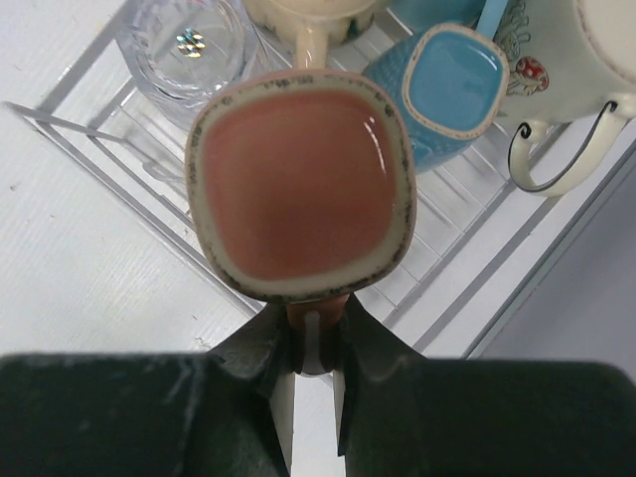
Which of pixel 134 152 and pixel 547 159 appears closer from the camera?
pixel 134 152

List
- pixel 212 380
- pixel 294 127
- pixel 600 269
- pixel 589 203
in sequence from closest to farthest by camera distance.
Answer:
1. pixel 212 380
2. pixel 294 127
3. pixel 600 269
4. pixel 589 203

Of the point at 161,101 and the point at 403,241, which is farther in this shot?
the point at 161,101

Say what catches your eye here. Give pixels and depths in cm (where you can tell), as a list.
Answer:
- clear wire-edged dish rack (119, 134)
- beige mug (308, 15): 20.4 cm
- pink squarish mug (298, 184): 7.3 cm
- clear glass tumbler (189, 40)
- cream mug (596, 60): 18.7 cm
- blue squarish mug (452, 84): 18.2 cm

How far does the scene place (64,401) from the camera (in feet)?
0.103

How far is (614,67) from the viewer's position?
0.185m

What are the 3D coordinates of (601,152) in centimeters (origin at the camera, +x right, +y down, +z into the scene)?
(15.5, -4.9, 21.0)

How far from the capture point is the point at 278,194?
0.074 meters

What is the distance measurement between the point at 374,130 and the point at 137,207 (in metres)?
0.297

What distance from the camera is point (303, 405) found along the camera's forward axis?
356 millimetres

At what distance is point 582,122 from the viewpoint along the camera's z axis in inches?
13.39

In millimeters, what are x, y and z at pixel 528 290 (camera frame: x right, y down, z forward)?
(198, 47, 365)

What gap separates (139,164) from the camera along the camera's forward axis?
31.5 centimetres

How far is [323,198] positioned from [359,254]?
13 millimetres

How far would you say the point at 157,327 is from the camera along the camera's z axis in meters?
0.335

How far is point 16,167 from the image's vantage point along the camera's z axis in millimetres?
307

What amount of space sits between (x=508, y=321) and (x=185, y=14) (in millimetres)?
357

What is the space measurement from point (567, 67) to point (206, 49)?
18.4 cm
